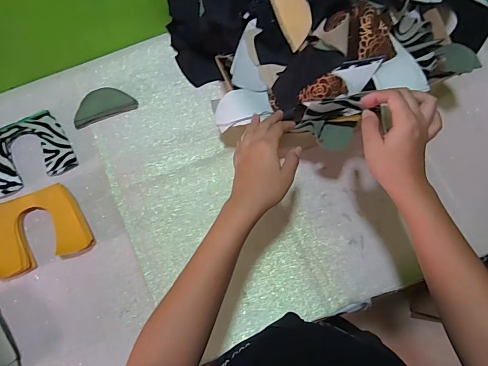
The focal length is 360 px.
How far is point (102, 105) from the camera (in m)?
0.662
